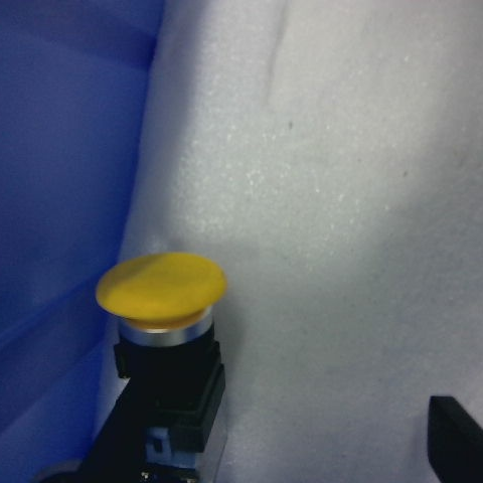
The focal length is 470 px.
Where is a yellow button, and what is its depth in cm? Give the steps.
Position in the image: (161, 287)
Edge pixels: (95, 294), (225, 287)
Apparent size = √((225 − 95)² + (294 − 287)²) = 130 px
Actual size ≈ 3.8 cm
Distance = focal length × actual size / apparent size = 470 × 3.8 / 130 = 13.7 cm
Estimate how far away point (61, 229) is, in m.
0.132
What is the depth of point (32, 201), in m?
0.115
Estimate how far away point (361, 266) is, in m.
0.160
